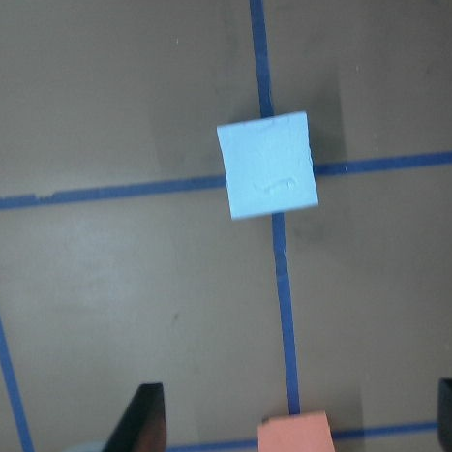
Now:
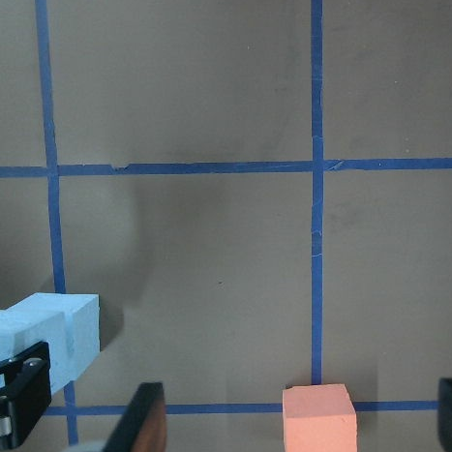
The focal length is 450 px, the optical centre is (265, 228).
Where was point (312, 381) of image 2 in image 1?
[290, 411]
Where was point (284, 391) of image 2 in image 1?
[259, 426]
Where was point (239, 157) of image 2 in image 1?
[181, 173]
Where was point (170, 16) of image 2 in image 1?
[79, 13]
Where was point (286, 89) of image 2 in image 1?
[227, 89]
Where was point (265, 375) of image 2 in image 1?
[238, 409]
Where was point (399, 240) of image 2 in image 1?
[374, 252]
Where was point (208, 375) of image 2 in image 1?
[175, 414]
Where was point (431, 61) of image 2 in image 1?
[397, 40]
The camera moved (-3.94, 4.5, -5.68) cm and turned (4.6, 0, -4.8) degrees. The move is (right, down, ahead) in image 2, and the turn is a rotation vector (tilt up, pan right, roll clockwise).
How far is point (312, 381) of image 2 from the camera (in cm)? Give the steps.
In image 1: (290, 411)
Lens distortion: small
Without the rotation = (290, 411) rotated by (-4.6, 0, 4.8) degrees = (273, 456)
Parallax in y = 456 - 381 = 75 px
Pixels from centre = 456 - 228 = 228 px
Depth = (focal length · move down - pixels from centre · move ahead) / parallax = (450 · 4.5 - 228 · (-5.68)) / 75 = (2025 - (-1295.04)) / 75 = 3320.04 / 75 = 44.3 cm
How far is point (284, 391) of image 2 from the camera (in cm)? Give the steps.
In image 1: (259, 426)
Lens distortion: small
Without the rotation = (259, 426) rotated by (-4.6, 0, 4.8) degrees = (240, 469)
Parallax in y = 469 - 391 = 78 px
Pixels from centre = 469 - 228 = 241 px
Depth = (focal length · move down - pixels from centre · move ahead) / parallax = (450 · 4.5 - 241 · (-5.68)) / 78 = (2025 - (-1368.88)) / 78 = 3393.88 / 78 = 43.5 cm
